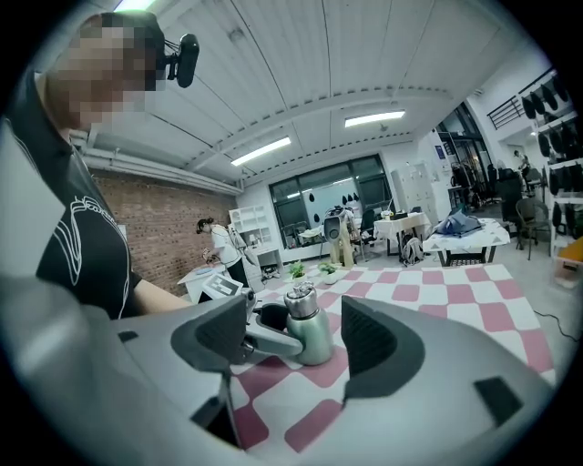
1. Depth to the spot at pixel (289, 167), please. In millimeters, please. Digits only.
3709
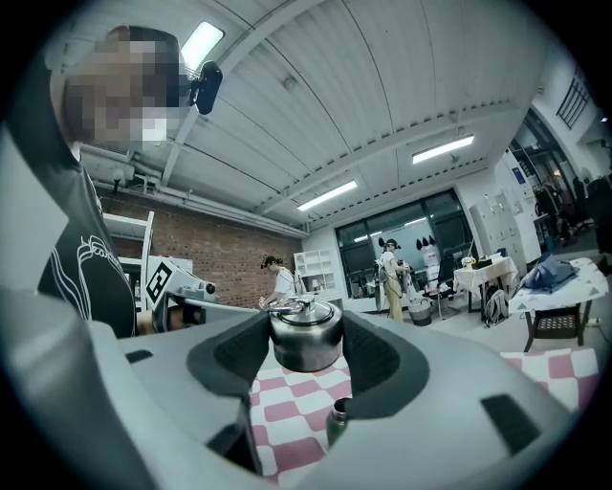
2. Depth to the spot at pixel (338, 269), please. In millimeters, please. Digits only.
3892
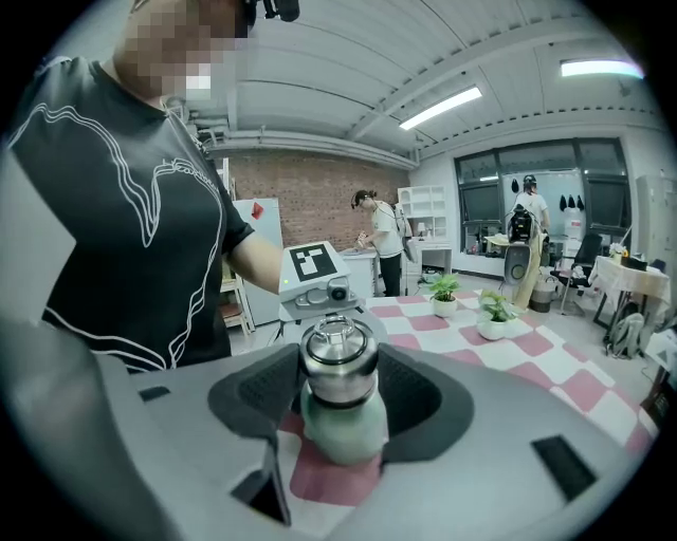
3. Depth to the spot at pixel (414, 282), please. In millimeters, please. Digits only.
2850
